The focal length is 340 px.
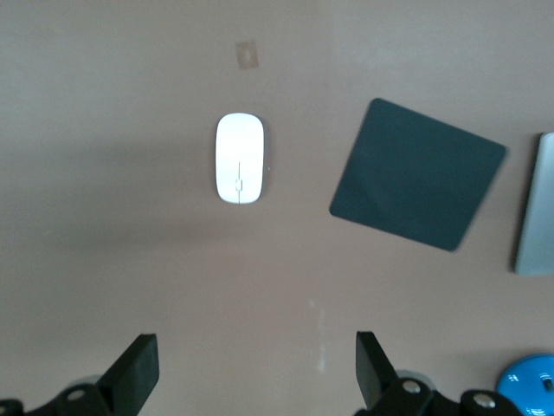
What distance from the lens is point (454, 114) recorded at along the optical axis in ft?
1.42

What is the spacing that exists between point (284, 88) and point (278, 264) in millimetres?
238

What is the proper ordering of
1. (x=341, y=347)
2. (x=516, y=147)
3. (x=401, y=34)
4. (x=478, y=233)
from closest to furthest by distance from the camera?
(x=401, y=34) < (x=516, y=147) < (x=478, y=233) < (x=341, y=347)

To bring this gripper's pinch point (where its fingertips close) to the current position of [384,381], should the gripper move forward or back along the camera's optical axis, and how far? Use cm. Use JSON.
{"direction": "back", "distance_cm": 5.1}

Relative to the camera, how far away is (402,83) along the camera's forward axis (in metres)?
0.42

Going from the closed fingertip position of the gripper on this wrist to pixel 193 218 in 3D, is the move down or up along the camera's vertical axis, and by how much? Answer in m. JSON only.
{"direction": "up", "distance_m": 0.053}

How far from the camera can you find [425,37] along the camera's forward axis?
0.40 meters

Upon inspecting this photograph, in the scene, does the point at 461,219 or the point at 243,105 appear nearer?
the point at 243,105

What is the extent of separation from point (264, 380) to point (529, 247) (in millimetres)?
456

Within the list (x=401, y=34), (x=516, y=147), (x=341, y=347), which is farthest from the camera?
(x=341, y=347)

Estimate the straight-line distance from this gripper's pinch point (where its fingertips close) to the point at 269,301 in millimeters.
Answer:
344

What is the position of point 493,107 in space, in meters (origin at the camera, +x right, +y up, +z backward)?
(0.279, 0.136, -0.433)

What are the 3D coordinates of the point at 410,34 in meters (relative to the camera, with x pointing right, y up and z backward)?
(0.158, 0.214, -0.401)

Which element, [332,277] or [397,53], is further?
[332,277]

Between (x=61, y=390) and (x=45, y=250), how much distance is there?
0.24m

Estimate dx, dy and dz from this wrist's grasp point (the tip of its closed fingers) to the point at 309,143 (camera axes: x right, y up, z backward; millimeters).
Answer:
(49, 150, -269)

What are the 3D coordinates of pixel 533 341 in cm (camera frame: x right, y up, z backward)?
(42.5, -21.7, -55.7)

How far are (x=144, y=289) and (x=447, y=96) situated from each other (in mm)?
487

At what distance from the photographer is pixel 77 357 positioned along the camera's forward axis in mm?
511

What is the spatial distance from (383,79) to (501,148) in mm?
193

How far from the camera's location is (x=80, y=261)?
46.3 centimetres

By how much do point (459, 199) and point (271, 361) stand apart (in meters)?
0.38

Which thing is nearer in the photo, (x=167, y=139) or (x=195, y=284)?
(x=167, y=139)

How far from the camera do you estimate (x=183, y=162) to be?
1.417 ft

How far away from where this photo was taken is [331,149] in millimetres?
437

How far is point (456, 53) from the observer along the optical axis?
41.1 cm

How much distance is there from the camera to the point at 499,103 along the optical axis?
43.2 cm
